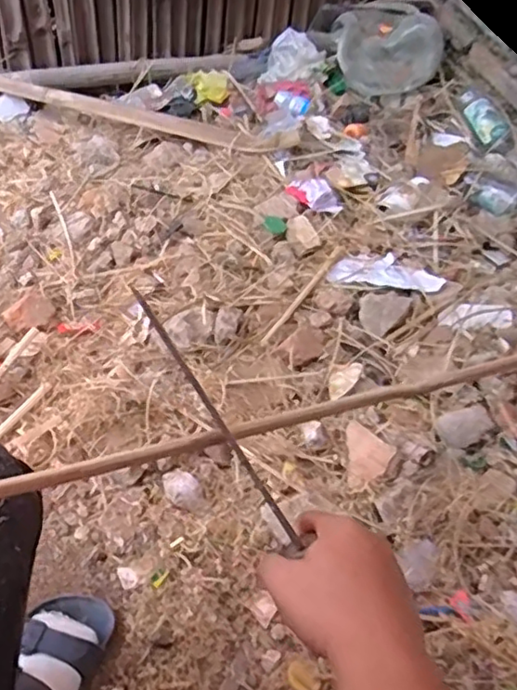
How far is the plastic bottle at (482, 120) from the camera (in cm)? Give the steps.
Endpoints: (470, 88), (503, 152)
True size ≈ 14.6 cm
Apparent size = sqrt((503 - 470)^2 + (152 - 88)^2) = 72 px
Focal length ≈ 620 px
Distance from the camera = focal length * true size / apparent size = 620 * 14.6 / 72 = 125.7 cm
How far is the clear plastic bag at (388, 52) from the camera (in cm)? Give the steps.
Endpoints: (336, 52), (443, 52)
True size ≈ 23.8 cm
Apparent size = 443 - 336 = 107 px
Distance from the camera = focal length * true size / apparent size = 620 * 23.8 / 107 = 137.9 cm
